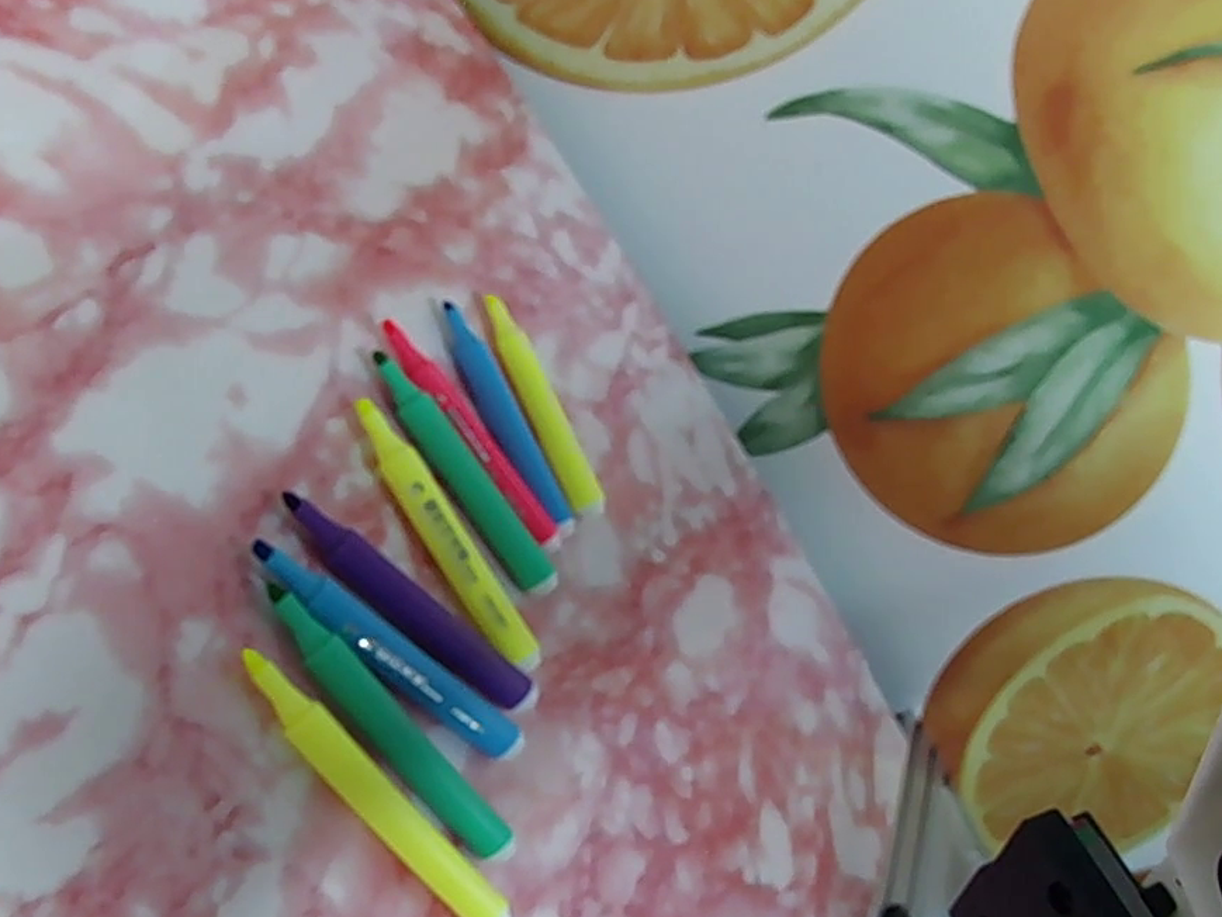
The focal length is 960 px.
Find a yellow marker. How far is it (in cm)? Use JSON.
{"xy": [332, 753], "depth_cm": 27.2}
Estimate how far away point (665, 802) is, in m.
0.426
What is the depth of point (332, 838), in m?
0.273
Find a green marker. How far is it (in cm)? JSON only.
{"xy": [450, 457], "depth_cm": 37.3}
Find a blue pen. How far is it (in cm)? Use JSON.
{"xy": [401, 663], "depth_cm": 30.9}
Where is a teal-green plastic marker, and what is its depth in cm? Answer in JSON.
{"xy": [370, 708], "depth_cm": 29.1}
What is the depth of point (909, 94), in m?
0.554
